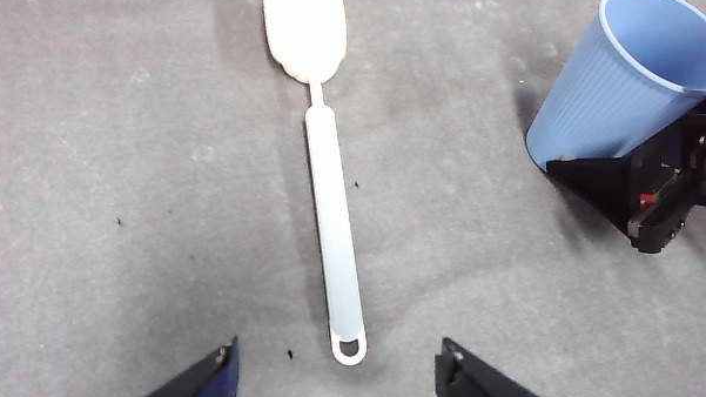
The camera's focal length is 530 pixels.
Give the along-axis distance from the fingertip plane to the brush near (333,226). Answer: 182 millimetres
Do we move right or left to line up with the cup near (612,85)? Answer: right
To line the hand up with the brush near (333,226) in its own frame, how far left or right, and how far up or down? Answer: left 4 millimetres and down 24 millimetres
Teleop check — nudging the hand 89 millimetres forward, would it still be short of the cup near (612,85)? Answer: yes
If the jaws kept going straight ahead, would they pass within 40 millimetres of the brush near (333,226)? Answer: yes
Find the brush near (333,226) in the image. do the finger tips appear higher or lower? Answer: lower
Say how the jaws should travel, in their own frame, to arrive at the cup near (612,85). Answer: right 151 millimetres, up 53 millimetres and forward 194 millimetres
